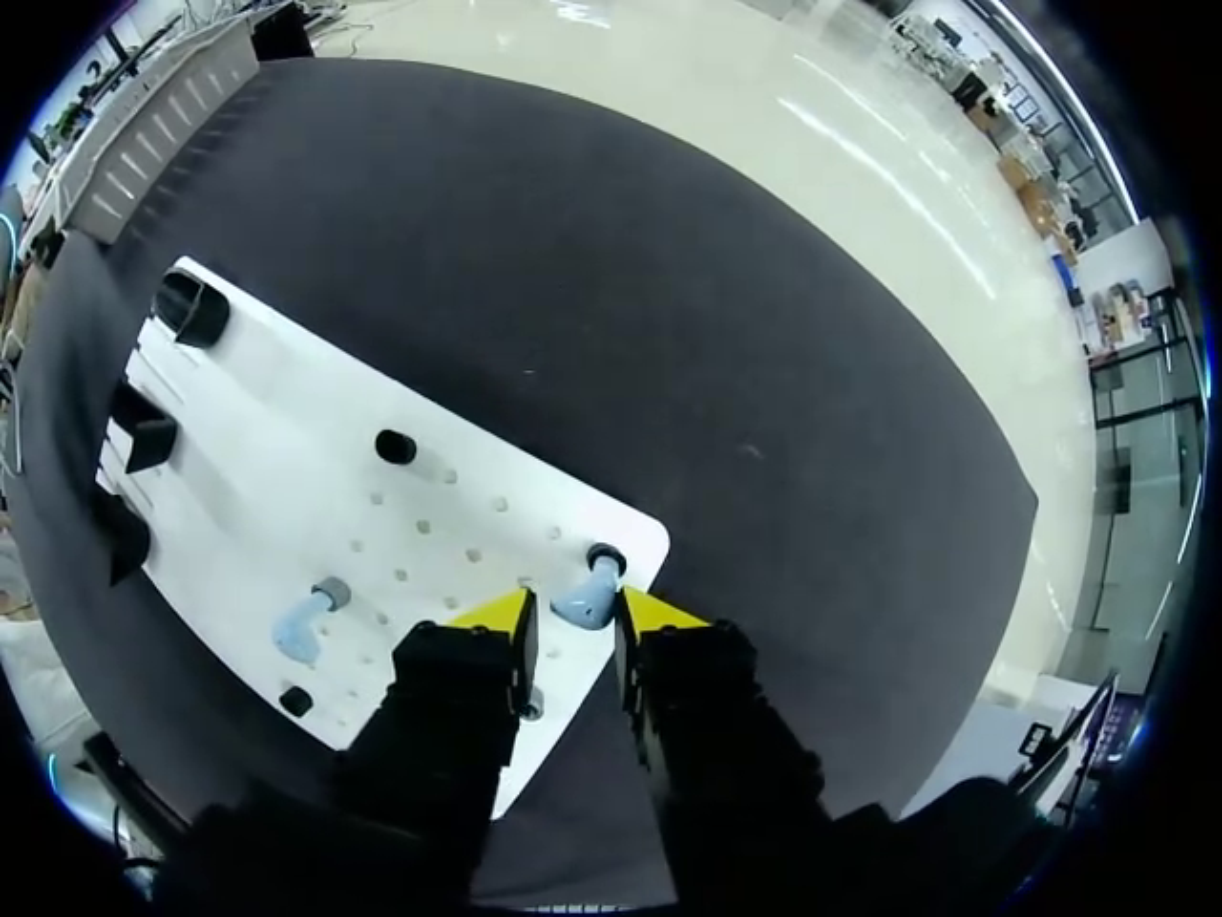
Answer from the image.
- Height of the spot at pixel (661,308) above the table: 0.0 inches
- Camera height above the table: 5.6 inches
